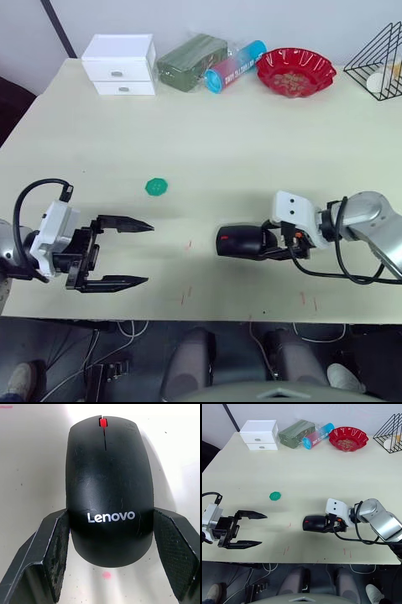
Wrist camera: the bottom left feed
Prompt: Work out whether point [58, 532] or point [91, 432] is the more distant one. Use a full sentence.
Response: Looking at point [58, 532] and point [91, 432], the one further back is point [91, 432].

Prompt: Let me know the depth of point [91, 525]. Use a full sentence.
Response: Point [91, 525] is at a depth of 8.6cm.

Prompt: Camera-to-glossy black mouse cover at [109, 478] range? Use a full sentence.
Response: From where the picture was taken, the glossy black mouse cover at [109, 478] is about 9.1cm away.

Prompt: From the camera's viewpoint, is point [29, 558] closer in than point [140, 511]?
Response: Yes

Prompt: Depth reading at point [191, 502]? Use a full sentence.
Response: The depth of point [191, 502] is 12.9cm.

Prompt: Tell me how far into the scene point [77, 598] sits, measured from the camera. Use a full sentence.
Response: The estimated depth of point [77, 598] from the camera is 11.3cm.

